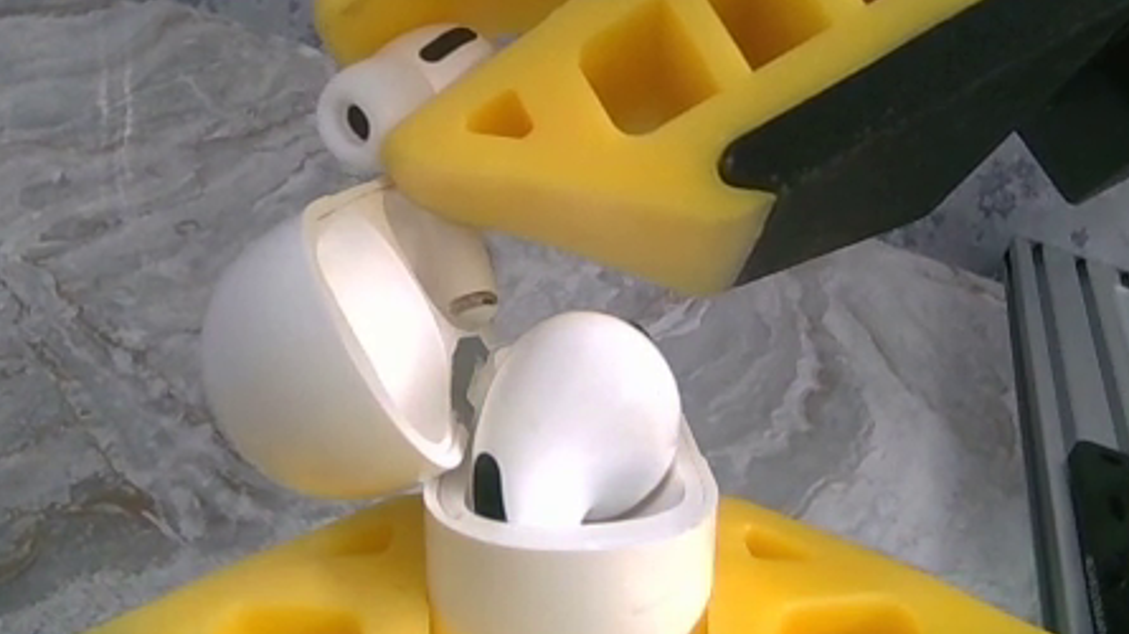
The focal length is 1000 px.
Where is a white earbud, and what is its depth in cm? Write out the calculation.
Location: (574, 445)
Opposite edges: (478, 419), (678, 419)
Span in the image = 678 - 478 = 200 px
Actual span: about 1.5 cm
Distance = focal length * actual span / span in the image = 1000 * 1.5 / 200 = 7.5 cm
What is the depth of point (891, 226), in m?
0.117
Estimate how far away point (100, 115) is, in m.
0.598
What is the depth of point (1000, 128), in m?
0.093
